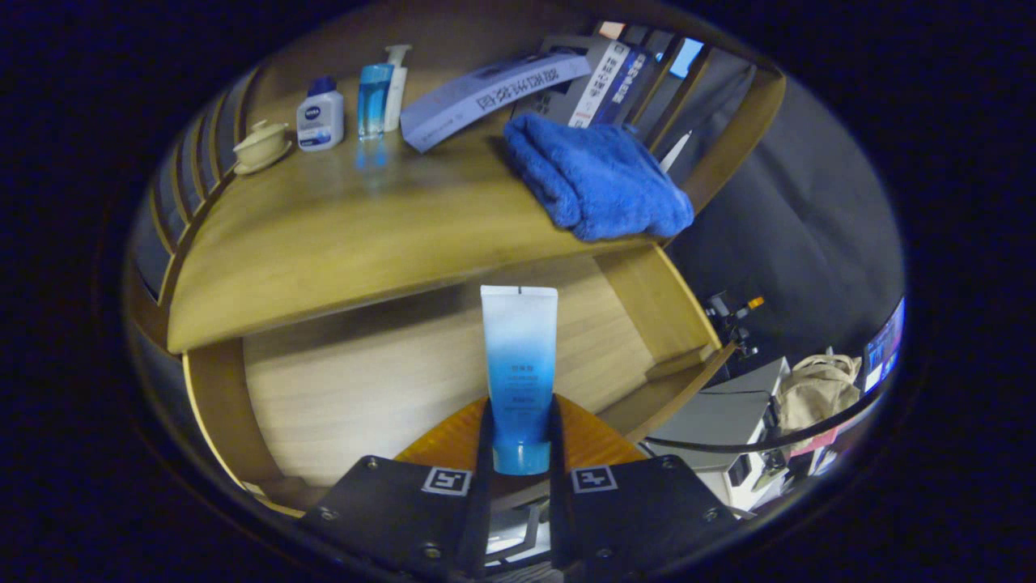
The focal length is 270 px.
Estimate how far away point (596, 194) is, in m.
0.184
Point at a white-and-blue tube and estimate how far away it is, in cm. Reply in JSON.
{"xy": [519, 356], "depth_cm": 12.1}
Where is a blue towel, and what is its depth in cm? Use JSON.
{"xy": [597, 180], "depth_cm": 18.6}
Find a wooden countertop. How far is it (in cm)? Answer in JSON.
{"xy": [340, 235], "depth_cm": 15.5}
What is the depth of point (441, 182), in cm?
21.6
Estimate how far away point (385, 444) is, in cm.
18.7
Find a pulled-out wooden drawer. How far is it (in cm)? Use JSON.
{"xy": [356, 389], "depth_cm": 20.6}
